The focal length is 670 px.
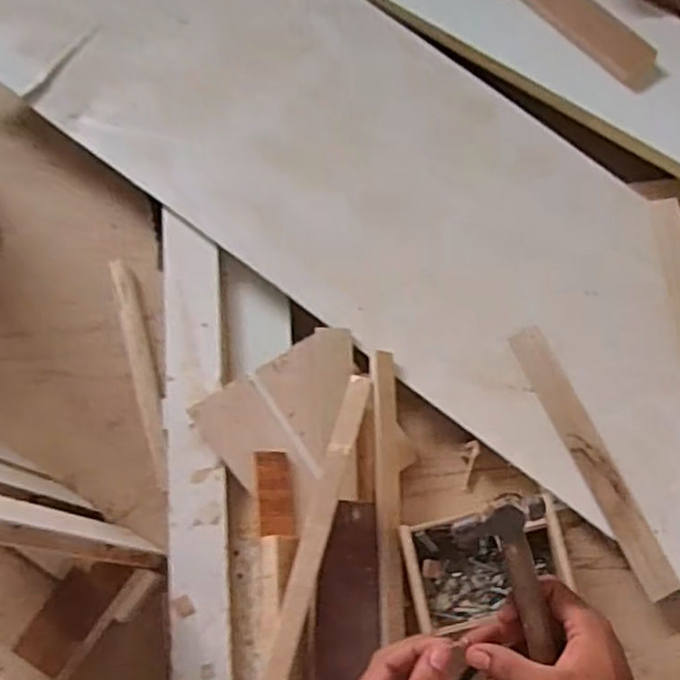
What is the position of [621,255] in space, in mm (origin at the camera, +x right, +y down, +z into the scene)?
(291, -86, 682)

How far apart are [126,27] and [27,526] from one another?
1.889ft

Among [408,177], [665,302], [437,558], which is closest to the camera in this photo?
[437,558]

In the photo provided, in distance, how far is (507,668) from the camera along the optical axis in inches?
15.71

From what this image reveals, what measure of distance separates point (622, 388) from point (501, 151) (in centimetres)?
27.4

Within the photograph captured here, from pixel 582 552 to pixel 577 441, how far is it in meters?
0.109

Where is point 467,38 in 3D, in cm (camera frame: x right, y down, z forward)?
(14.9, -31.7, 80.2)

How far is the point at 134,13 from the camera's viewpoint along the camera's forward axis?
0.864 meters

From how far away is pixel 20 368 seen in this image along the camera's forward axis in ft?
2.535

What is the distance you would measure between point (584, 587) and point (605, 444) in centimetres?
14.2

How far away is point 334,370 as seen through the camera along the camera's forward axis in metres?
0.681

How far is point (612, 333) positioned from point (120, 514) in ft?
1.718

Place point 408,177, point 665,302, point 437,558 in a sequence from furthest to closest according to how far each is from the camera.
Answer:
point 408,177 → point 665,302 → point 437,558

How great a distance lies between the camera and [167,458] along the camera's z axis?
0.678m

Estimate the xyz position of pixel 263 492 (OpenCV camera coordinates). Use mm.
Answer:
(-67, 144, 634)

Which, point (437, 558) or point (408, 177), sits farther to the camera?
point (408, 177)

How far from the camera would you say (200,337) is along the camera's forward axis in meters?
0.716

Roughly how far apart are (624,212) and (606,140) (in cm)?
8.0

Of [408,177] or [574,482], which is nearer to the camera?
[574,482]

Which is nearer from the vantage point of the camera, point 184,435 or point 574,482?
point 574,482

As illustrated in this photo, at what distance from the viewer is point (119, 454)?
2.378ft

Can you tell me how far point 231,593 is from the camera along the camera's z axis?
625 mm

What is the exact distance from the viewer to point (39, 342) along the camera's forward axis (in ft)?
2.563
